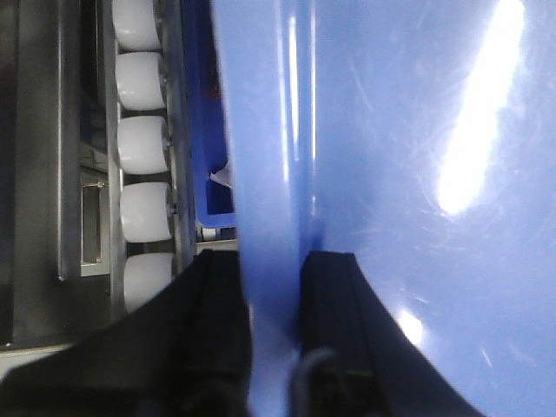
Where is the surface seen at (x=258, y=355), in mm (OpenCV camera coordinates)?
(-2, 40, 103)

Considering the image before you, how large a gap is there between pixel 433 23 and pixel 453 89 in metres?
0.021

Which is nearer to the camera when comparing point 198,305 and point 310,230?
point 198,305

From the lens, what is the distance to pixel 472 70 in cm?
13.3

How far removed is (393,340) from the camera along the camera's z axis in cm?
7.6

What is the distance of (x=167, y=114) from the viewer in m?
0.236

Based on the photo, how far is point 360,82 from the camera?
0.436 ft

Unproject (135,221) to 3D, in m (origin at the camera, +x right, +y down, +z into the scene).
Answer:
(-0.068, 0.017, 0.220)

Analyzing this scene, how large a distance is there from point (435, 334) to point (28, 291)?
0.641 feet

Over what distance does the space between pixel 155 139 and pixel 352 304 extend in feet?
0.540

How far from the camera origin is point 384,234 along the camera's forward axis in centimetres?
14.3

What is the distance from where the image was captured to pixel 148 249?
0.742ft

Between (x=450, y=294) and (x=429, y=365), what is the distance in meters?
0.087

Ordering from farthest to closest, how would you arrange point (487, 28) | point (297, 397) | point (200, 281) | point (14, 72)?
point (14, 72) > point (487, 28) > point (200, 281) > point (297, 397)

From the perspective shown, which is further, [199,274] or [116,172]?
[116,172]

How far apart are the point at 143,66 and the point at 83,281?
121 mm

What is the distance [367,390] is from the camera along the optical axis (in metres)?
0.065

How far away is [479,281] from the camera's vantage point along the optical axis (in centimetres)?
14.8

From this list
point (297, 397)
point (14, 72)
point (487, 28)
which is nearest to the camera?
point (297, 397)

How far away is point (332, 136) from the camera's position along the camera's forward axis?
13.6 centimetres

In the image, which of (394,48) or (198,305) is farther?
(394,48)

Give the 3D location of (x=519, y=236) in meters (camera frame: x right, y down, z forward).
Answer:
(0.085, 0.016, 0.146)

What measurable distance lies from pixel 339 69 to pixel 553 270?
0.101m
